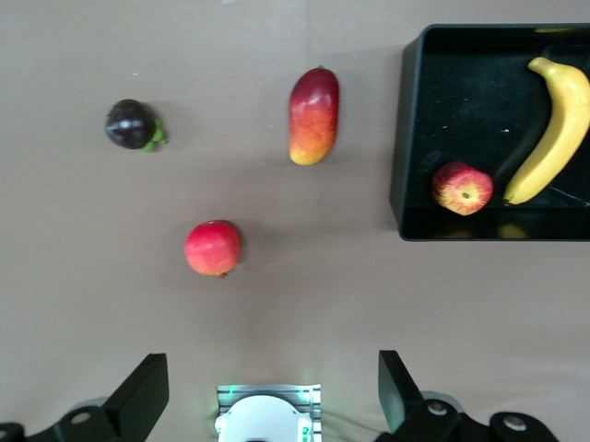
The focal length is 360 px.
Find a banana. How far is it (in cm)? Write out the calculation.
Pixel: (568, 87)
Opposite edges: (541, 190), (564, 64)
Apparent size = sqrt((564 - 541)^2 + (190 - 64)^2) = 128 px
True size ≈ 15.8 cm
Depth = focal length * true size / apparent size = 360 * 15.8 / 128 = 44.4 cm
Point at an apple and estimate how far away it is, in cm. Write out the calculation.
Pixel: (462, 188)
Opposite edges: (433, 175), (487, 201)
Apparent size = sqrt((487 - 433)^2 + (201 - 175)^2) = 60 px
True size ≈ 7.6 cm
Depth = focal length * true size / apparent size = 360 * 7.6 / 60 = 45.6 cm
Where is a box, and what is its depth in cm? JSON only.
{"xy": [474, 108], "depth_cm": 47.7}
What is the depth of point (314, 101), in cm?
42.2
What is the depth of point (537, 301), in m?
0.593
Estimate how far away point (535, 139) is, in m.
0.493
